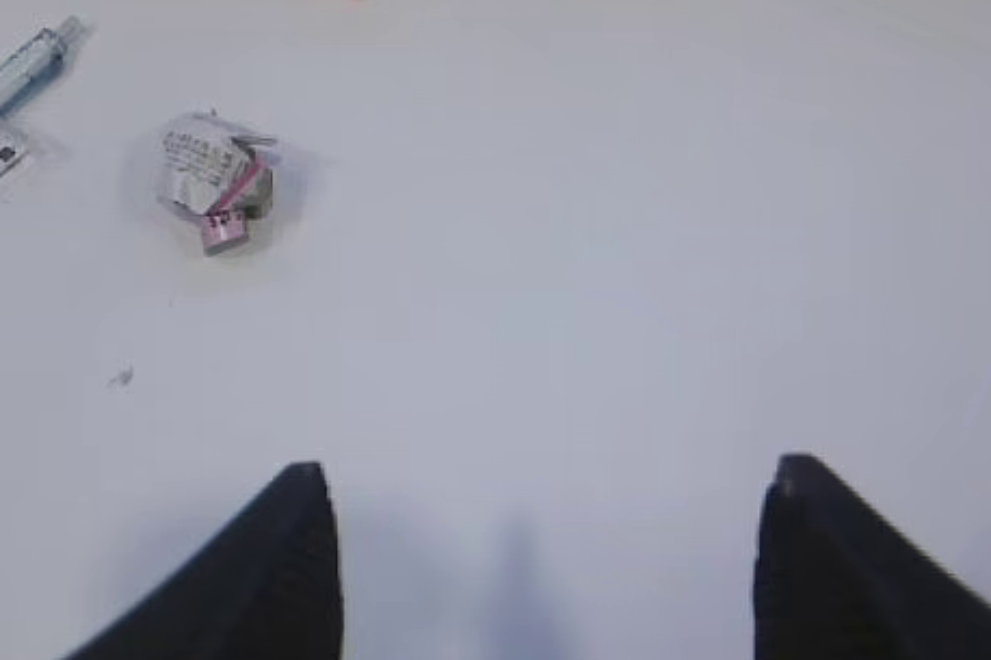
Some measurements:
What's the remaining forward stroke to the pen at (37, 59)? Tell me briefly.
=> Around 298 millimeters to go.
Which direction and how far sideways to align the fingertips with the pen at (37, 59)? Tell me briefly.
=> Approximately 182 millimeters to the left.
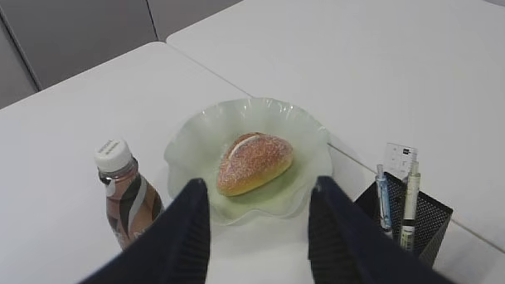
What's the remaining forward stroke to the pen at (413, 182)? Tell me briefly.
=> Around 207 millimeters to go.
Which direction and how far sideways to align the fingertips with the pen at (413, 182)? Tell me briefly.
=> Approximately 146 millimeters to the right.
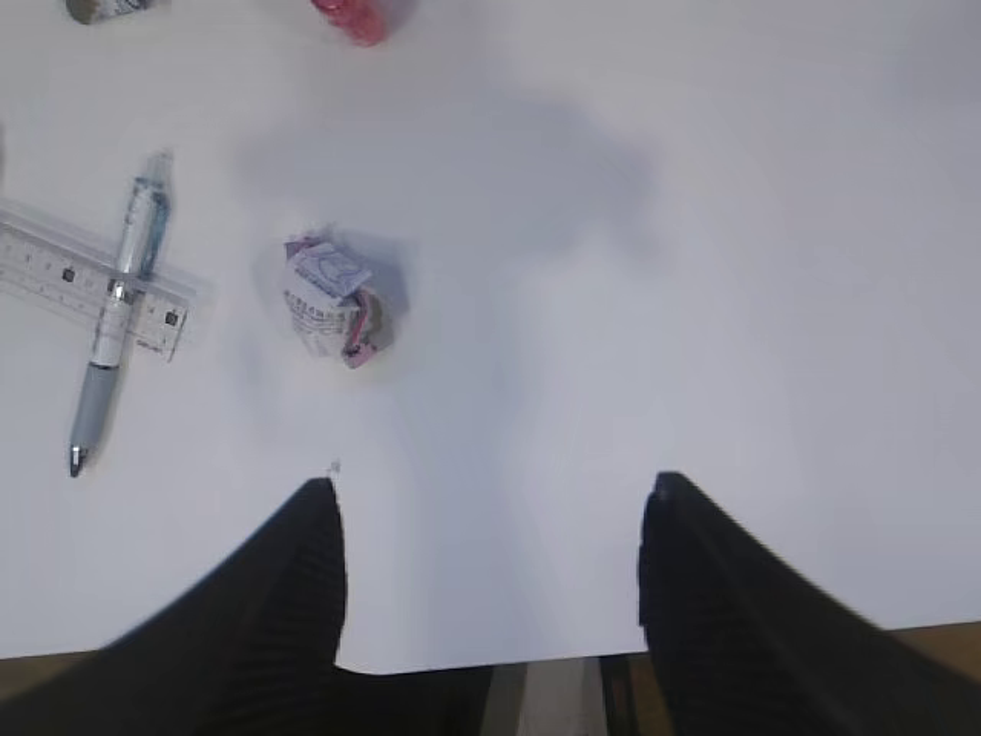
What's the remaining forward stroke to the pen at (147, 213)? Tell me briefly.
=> Around 221 millimeters to go.
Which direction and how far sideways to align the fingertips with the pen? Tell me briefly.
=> Approximately 140 millimeters to the left.
